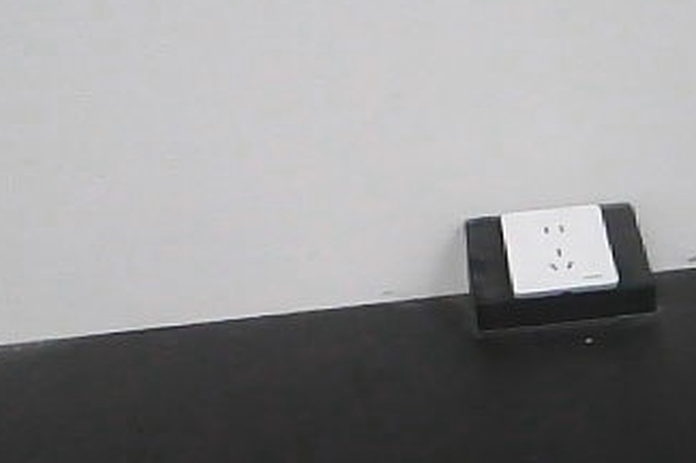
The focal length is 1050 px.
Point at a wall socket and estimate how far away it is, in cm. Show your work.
Position in the image: (557, 249)
Edge pixels: (506, 256), (609, 245)
Apparent size = sqrt((609 - 506)^2 + (256 - 245)^2) = 104 px
Actual size: about 8.6 cm
Distance from the camera = focal length * actual size / apparent size = 1050 * 8.6 / 104 = 86.8 cm
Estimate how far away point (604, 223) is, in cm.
89.1
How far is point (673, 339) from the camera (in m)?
0.804
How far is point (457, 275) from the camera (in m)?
0.931
